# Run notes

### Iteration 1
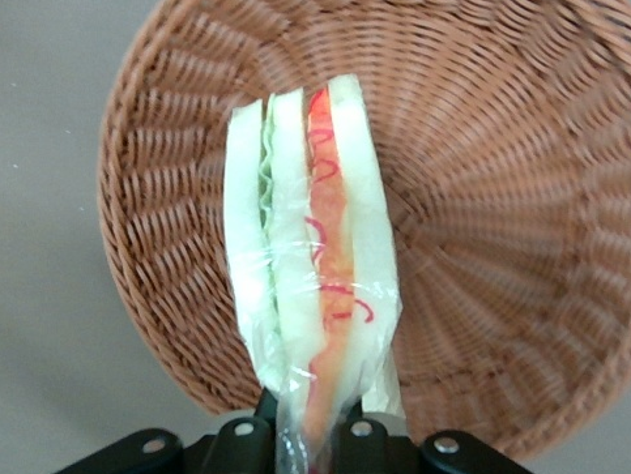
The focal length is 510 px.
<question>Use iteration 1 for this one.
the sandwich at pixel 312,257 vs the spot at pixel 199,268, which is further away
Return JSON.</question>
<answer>{"value": "spot at pixel 199,268"}</answer>

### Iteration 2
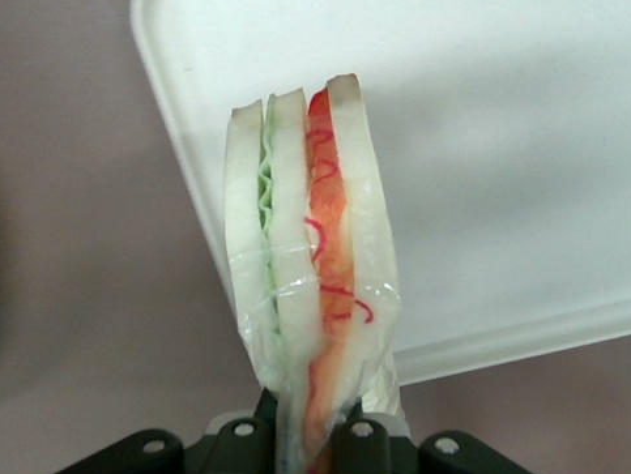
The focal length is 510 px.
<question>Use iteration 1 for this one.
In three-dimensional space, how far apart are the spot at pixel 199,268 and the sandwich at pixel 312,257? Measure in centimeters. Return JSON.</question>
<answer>{"value_cm": 18.7}</answer>

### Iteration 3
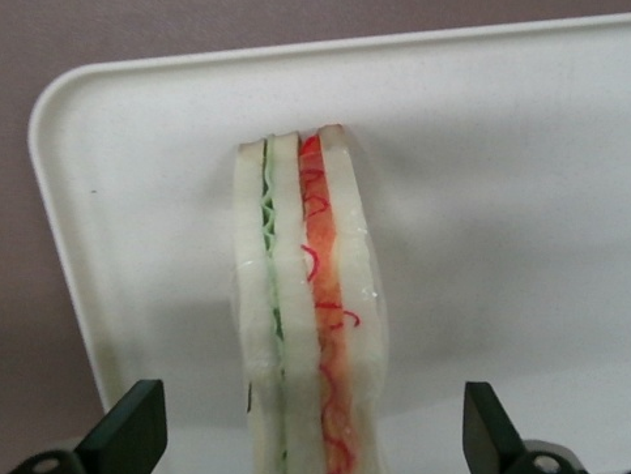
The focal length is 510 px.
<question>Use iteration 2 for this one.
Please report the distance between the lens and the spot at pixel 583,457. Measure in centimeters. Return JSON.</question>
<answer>{"value_cm": 36.6}</answer>
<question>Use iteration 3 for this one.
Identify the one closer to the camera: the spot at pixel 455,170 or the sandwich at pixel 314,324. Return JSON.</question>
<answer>{"value": "sandwich at pixel 314,324"}</answer>
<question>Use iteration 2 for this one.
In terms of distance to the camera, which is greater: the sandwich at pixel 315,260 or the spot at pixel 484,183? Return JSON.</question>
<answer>{"value": "spot at pixel 484,183"}</answer>
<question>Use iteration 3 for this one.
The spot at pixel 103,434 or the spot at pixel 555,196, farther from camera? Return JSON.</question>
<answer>{"value": "spot at pixel 555,196"}</answer>
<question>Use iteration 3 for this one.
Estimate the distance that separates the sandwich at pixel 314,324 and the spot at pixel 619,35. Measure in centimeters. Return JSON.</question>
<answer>{"value_cm": 18.1}</answer>
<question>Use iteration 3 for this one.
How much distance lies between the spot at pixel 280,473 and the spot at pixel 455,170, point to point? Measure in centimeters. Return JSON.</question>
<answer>{"value_cm": 14.5}</answer>
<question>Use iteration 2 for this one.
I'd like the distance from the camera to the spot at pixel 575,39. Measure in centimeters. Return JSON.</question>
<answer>{"value_cm": 25.0}</answer>
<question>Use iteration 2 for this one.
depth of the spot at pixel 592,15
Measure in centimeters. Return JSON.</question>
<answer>{"value_cm": 24.6}</answer>
